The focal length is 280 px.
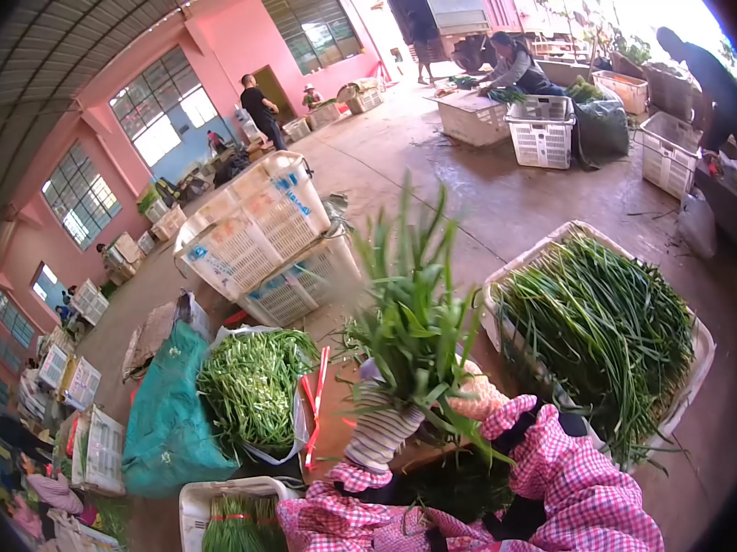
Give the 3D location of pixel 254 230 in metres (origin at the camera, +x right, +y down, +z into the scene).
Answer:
(-0.464, -0.187, 1.080)

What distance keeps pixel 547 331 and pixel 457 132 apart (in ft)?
7.99

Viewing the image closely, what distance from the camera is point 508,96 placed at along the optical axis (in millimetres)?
1724

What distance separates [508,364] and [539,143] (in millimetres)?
1572

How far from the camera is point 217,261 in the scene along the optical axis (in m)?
1.05

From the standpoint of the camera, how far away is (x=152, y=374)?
94.6 centimetres

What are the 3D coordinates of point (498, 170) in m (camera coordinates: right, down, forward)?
(0.962, -0.771, 1.835)

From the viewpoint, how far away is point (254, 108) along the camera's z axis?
10.838 feet

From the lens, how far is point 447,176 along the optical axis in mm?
1983

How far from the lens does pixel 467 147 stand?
7.303ft

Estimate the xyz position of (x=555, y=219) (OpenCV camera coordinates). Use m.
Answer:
(1.039, -0.308, 1.305)

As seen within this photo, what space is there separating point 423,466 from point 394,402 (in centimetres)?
48.3

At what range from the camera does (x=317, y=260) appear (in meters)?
1.32

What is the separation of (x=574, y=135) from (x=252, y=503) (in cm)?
251.1

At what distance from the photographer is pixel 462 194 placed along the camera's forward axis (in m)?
1.79

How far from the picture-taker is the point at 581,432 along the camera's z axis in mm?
366

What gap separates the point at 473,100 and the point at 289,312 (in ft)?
7.23

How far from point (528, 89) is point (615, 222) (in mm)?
1581
